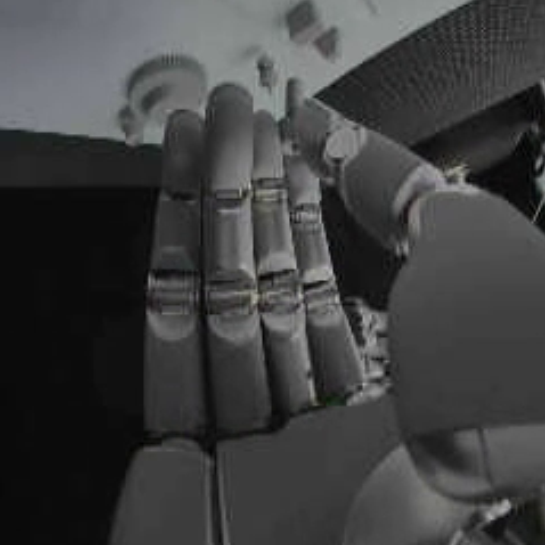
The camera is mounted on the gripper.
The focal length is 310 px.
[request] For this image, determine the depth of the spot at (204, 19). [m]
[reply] Approx. 0.170 m.
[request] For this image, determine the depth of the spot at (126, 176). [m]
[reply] Approx. 0.345 m.
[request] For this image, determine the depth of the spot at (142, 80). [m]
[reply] Approx. 0.194 m.
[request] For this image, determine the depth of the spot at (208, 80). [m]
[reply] Approx. 0.228 m.
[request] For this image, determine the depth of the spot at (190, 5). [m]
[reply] Approx. 0.156 m.
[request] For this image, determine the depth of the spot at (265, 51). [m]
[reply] Approx. 0.214 m.
